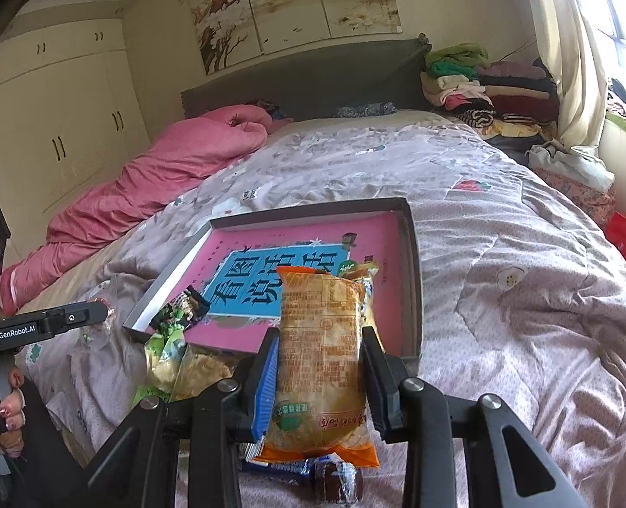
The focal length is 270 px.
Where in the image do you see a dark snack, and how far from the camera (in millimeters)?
(182, 305), 243 millimeters

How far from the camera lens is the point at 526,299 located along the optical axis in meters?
0.184

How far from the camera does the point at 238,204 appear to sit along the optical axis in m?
0.510

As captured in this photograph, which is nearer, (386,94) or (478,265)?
(478,265)

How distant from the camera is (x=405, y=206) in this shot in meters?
0.304

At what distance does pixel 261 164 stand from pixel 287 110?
4.705ft

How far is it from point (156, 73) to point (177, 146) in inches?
90.88

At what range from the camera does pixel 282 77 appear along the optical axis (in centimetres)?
178.1

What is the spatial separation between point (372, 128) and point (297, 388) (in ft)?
3.246

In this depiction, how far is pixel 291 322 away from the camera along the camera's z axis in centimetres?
11.0

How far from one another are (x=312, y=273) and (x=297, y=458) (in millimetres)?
83

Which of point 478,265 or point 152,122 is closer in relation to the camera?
point 478,265

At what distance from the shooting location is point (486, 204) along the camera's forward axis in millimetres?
313

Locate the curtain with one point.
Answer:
(575, 60)

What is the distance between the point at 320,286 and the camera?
0.118 m

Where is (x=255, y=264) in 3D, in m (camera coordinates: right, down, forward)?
(-0.071, 0.013, 0.321)

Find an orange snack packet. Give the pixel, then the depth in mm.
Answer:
[320,352], 100 mm

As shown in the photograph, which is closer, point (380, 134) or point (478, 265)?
point (478, 265)

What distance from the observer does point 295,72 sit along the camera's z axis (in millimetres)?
1743

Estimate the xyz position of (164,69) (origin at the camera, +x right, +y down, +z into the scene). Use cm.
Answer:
(-153.4, -191.3, 190.2)
